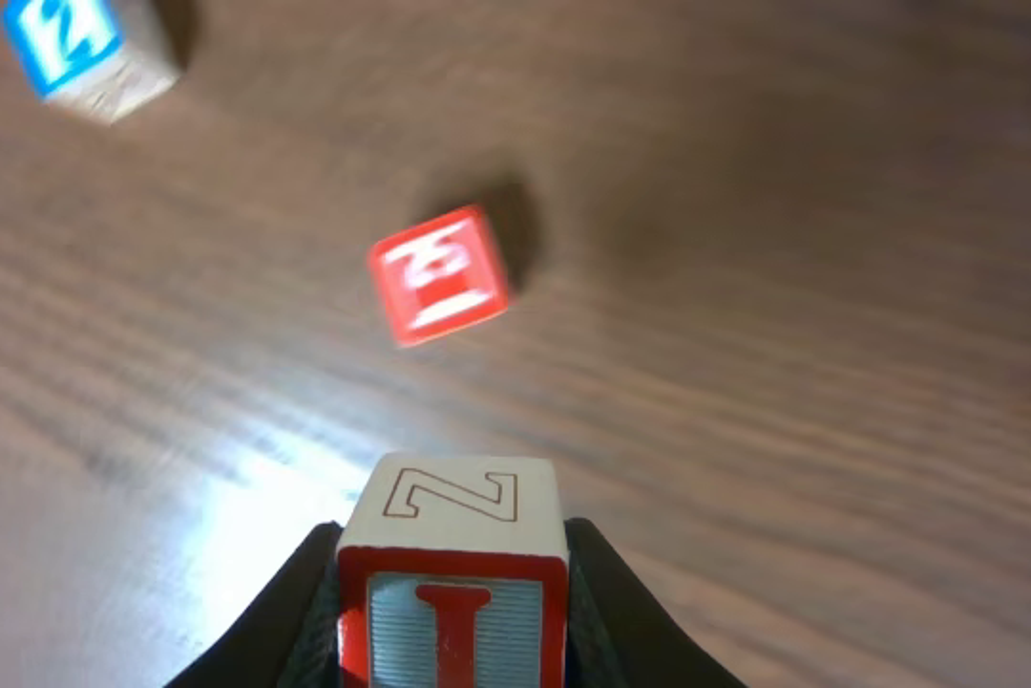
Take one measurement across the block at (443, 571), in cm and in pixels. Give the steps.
Physical size ≈ 2.9 cm
Edge pixels: (338, 571), (568, 571)
Apparent size = 568 - 338 = 230 px
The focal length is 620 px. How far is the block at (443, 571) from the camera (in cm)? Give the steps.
Depth = focal length * physical size / apparent size = 620 * 2.9 / 230 = 7.8 cm
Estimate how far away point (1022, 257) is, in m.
0.173
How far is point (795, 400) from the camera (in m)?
0.185
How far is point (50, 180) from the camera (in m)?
0.213
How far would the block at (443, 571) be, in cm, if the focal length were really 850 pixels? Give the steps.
Depth = focal length * physical size / apparent size = 850 * 2.9 / 230 = 10.7 cm
